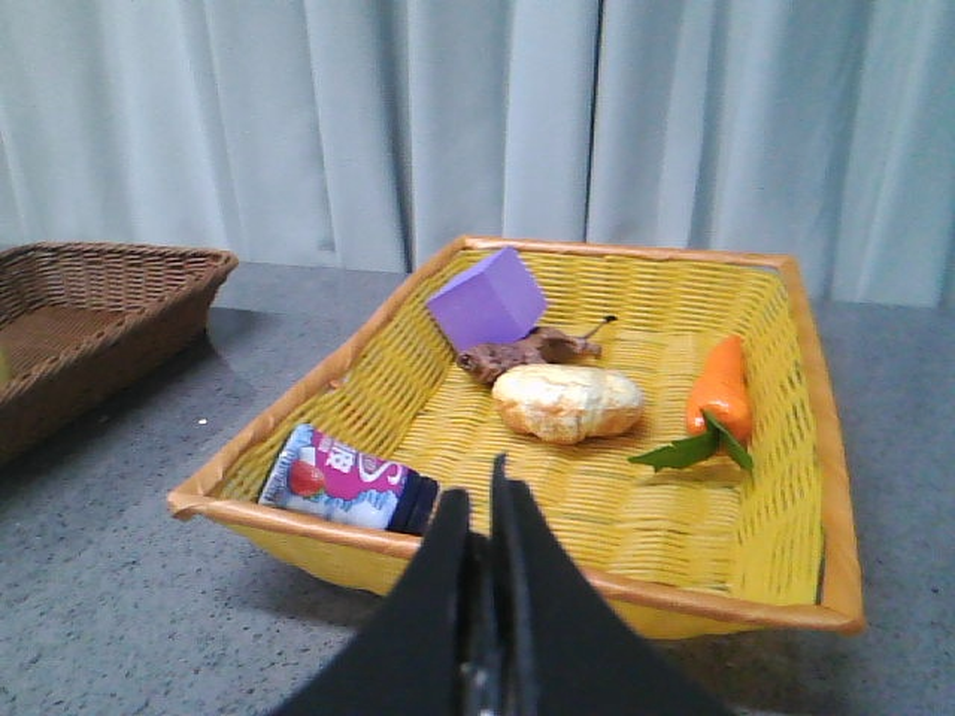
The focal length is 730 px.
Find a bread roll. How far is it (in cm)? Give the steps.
Position in the image: (569, 402)
Endpoints: (493, 400), (642, 408)
Size in the image = √((642 - 493)² + (408 - 400)²) = 149 px
Physical size ≈ 9.5 cm
Distance = focal length · physical size / size in the image = 730 · 9.5 / 149 = 46.5 cm
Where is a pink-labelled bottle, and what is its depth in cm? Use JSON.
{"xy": [345, 482], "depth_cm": 34.9}
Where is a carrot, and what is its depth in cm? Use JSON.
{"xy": [718, 387], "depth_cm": 46.2}
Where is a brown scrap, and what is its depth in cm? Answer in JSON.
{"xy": [523, 352], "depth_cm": 52.9}
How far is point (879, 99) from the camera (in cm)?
64.5
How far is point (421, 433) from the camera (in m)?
0.495
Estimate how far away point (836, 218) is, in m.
0.700
